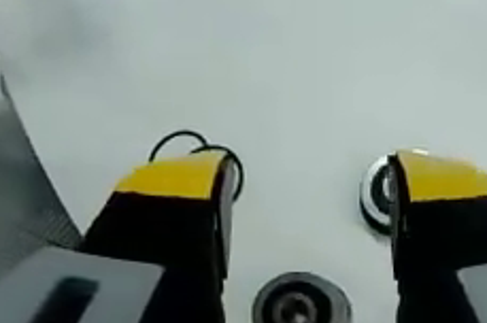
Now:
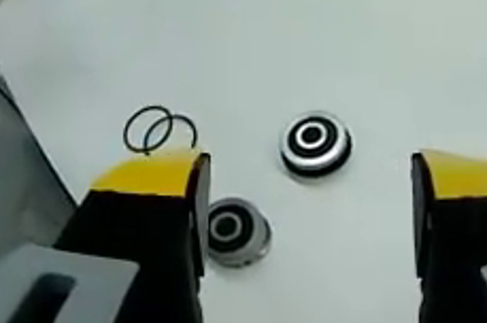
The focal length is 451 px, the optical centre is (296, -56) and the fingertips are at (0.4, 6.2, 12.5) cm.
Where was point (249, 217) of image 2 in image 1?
[326, 302]
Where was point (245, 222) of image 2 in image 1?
[321, 308]
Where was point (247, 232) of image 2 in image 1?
[324, 321]
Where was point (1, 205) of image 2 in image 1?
out of view
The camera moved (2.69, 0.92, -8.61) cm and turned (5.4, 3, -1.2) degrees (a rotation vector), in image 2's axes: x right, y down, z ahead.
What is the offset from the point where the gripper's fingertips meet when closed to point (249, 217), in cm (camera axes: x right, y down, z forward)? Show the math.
In image 1: (326, 302)
Lens distortion: too large to triangulate
Estimated depth ≈ 21.8 cm
Right of the camera ≈ -2.6 cm
Down from the camera ≈ 15.3 cm
From the fingertips = (right, down, depth) - fingertips = (-2.6, 15.3, 21.8) - (0.4, 6.2, 12.5) = (-3.0, 9.1, 9.3) cm
Would the fingertips close on that exact spot? no
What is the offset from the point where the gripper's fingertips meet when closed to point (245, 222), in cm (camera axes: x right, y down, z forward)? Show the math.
In image 1: (321, 308)
Lens distortion: too large to triangulate
Estimated depth ≈ 21.5 cm
Right of the camera ≈ -2.8 cm
Down from the camera ≈ 15.4 cm
From the fingertips = (right, down, depth) - fingertips = (-2.8, 15.4, 21.5) - (0.4, 6.2, 12.5) = (-3.2, 9.2, 9.0) cm
Would the fingertips close on that exact spot? no
